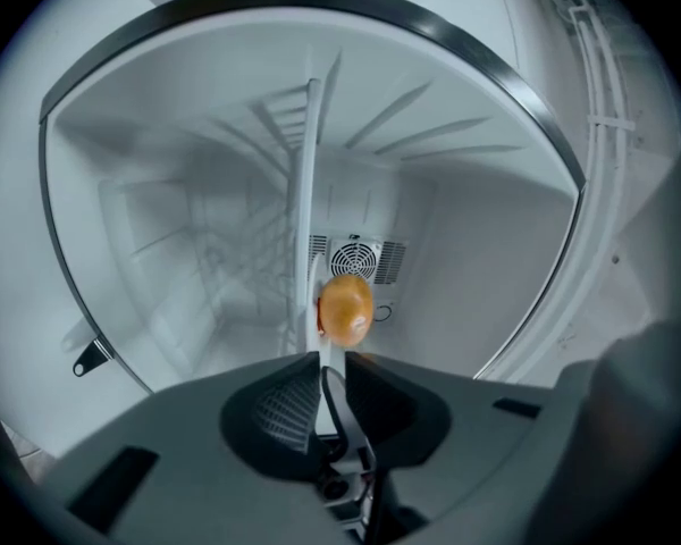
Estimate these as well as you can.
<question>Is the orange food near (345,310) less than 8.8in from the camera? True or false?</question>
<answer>true</answer>
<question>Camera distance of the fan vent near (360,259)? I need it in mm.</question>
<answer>298</answer>
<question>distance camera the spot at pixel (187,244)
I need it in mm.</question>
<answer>189</answer>
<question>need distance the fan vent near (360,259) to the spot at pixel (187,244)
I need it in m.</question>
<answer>0.271</answer>
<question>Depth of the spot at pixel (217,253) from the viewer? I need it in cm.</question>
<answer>25.0</answer>
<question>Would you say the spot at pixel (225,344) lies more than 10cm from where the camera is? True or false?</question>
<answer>true</answer>
